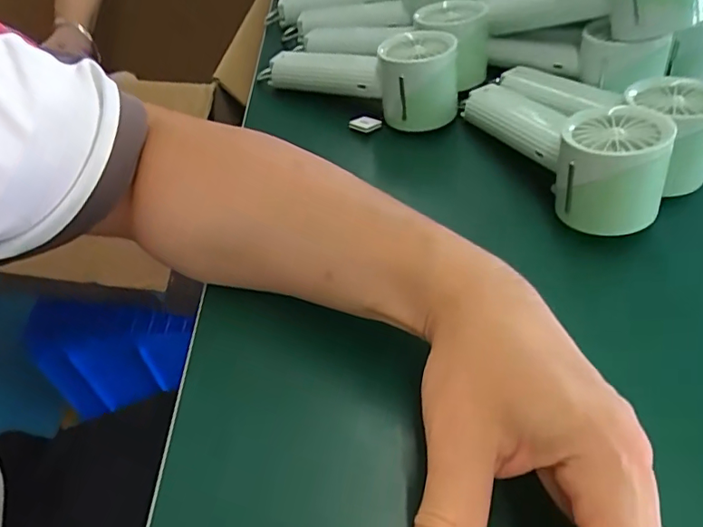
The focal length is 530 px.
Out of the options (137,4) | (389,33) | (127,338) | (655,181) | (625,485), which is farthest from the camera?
(137,4)

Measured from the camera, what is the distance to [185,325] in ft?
2.821

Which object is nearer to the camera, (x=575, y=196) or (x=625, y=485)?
(x=625, y=485)

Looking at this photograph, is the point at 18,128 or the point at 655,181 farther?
the point at 655,181

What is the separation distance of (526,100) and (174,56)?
0.841 metres

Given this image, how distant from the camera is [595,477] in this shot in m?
0.167

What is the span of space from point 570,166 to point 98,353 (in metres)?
0.844

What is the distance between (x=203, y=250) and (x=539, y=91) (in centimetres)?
29.1

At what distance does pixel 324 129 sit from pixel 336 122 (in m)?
0.016

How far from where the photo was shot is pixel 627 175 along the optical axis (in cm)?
30.5

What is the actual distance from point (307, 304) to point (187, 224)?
0.085 m

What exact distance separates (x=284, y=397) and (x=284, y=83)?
32.6 centimetres

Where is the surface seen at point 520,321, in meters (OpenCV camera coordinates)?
(0.067, 0.023, 0.208)

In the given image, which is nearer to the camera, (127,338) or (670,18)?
(670,18)

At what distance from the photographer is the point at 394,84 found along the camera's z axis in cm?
41.6

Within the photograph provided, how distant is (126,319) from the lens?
0.873 m

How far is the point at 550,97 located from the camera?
41.0 cm

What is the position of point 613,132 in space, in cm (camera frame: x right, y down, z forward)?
(15.9, -7.9, 31.9)

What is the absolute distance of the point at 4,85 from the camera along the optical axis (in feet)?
0.840

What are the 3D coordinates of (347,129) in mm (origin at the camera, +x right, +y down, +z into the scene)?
(-4, -116, 452)

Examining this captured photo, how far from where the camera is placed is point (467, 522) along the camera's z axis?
176 mm

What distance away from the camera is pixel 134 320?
0.874m

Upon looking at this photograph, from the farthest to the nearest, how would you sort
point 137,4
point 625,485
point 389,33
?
point 137,4 → point 389,33 → point 625,485
